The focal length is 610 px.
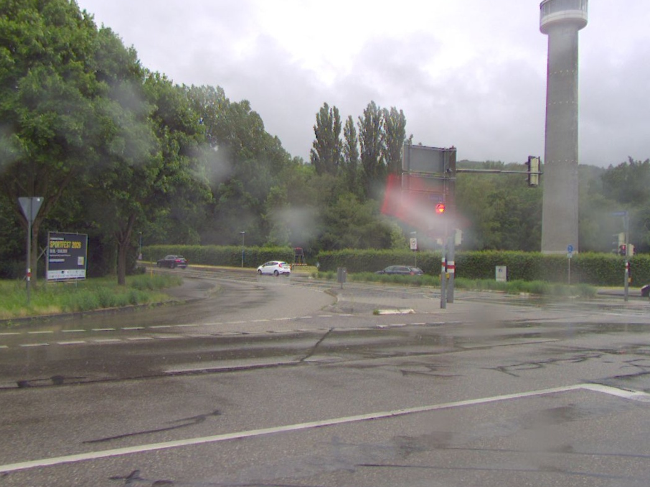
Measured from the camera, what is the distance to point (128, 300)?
62.3 ft

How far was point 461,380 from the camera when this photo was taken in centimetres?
797

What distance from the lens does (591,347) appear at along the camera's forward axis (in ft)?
39.1

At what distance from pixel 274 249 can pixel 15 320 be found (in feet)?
199

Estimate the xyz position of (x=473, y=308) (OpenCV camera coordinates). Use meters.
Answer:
(4.82, 2.07, 21.34)

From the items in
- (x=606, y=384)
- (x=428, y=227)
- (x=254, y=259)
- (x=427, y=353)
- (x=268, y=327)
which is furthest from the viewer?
(x=254, y=259)

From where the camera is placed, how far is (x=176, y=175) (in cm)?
3039

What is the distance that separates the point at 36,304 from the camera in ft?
49.7

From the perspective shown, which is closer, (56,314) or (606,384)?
(606,384)

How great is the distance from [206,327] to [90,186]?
17.6 m

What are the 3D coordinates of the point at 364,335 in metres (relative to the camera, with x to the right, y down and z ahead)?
(0.77, 1.80, 12.70)

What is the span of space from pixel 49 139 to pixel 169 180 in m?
10.6

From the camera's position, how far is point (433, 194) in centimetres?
2206

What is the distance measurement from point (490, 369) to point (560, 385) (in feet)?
3.87

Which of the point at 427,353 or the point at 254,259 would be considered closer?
the point at 427,353

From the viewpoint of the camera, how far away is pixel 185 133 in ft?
111

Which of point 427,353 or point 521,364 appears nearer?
point 521,364

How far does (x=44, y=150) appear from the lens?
1985cm

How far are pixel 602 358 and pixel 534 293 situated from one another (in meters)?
27.5

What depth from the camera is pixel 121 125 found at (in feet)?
73.4

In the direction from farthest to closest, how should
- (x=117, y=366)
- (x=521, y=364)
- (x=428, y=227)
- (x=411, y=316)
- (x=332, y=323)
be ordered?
(x=117, y=366), (x=428, y=227), (x=411, y=316), (x=332, y=323), (x=521, y=364)

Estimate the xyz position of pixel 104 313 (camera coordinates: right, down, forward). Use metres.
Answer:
(-6.49, 1.99, 17.30)

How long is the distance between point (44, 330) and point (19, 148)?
6840mm
